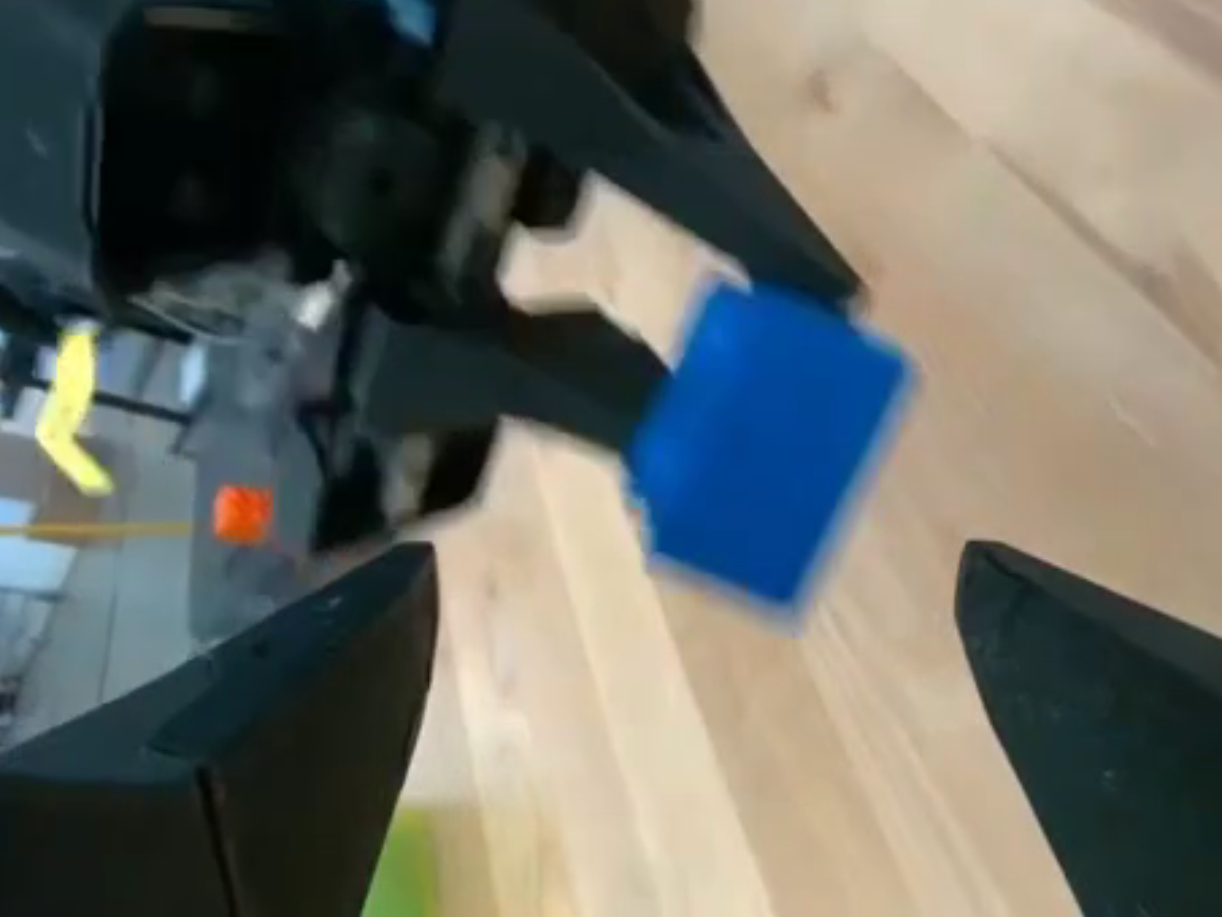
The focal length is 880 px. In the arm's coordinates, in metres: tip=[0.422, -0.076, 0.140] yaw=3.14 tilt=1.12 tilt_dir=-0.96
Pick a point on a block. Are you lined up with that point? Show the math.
Block: pixel (769, 439)
Spot straight below the gripper: (778, 613)
Error right in the picture ≈ 0.006 m
Error up in the picture ≈ 0.022 m
Picture right, in the arm's axes = (cos(yaw), sin(yaw)) = (cos(3.14), sin(3.14)) = (-1.000, 0.002)
Picture up, in the arm's axes = (-sin(yaw), cos(yaw)) = (-0.002, -1.000)
Move = error right × picture right + error up × picture up = 0.006 × (-1.000, 0.002) + 0.022 × (-0.002, -1.000) = (-0.006, -0.022) m
Target = tip + move = (0.422, -0.076) + (-0.006, -0.022) = (0.416, -0.098) m
Distance to move = √((-0.006)² + (-0.022)²) = 0.023 m
Lined up (within 0.02 m)? 0.023 ≥ 0.02, so no
